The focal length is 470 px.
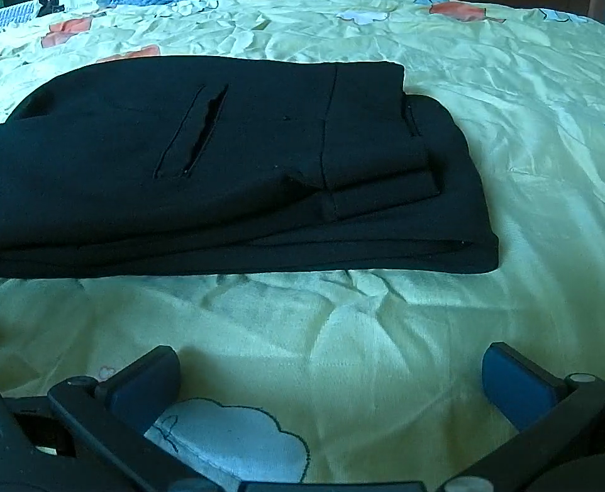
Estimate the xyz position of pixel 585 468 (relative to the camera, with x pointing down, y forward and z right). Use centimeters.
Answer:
(3.2, 5.3, 4.0)

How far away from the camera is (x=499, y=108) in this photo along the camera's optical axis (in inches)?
11.28

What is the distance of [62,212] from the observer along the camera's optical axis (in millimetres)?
172

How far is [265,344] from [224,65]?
0.189 metres

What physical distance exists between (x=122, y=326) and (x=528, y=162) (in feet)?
0.699

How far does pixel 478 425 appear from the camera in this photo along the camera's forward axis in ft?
0.401

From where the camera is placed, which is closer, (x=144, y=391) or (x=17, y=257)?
(x=144, y=391)

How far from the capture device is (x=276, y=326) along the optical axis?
0.156m

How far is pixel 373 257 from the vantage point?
0.171 metres

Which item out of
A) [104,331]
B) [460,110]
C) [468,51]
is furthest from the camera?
[468,51]

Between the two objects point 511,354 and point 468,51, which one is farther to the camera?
point 468,51

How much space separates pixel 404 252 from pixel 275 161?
0.207ft

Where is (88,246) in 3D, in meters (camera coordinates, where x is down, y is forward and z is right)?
(0.000, 0.172, -0.084)

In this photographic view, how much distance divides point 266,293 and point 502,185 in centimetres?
13.0

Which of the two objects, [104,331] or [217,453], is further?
[104,331]

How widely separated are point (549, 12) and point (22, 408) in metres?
0.749

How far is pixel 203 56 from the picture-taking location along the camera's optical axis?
0.926 ft

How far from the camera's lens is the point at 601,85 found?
1.105 feet

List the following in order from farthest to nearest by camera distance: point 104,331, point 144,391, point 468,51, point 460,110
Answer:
point 468,51 → point 460,110 → point 104,331 → point 144,391

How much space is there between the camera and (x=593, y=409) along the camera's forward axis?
0.071 metres

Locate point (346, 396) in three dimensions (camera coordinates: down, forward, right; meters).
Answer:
(0.044, 0.133, 0.012)

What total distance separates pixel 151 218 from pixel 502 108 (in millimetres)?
236

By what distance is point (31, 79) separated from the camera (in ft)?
1.348
